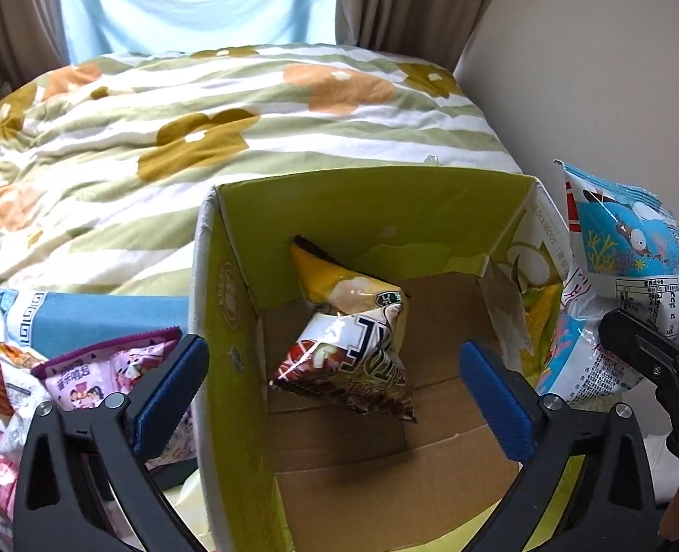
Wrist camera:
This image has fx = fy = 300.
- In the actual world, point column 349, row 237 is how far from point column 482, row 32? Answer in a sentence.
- Measured point to point, point column 349, row 237 and point column 482, row 32 are 115 centimetres apart.
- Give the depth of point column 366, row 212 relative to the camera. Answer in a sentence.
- The range from the camera to point column 366, row 212 is 19 centimetres.
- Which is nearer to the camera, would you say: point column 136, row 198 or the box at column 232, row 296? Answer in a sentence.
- Between point column 136, row 198 and the box at column 232, row 296, the lens is nearest to the box at column 232, row 296.
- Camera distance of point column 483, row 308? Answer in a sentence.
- The camera is separated from point column 483, row 308 by 26 centimetres.
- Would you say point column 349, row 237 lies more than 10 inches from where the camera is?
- no
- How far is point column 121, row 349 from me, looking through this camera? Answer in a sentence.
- The distance between the lens and point column 121, row 349 is 15 centimetres.
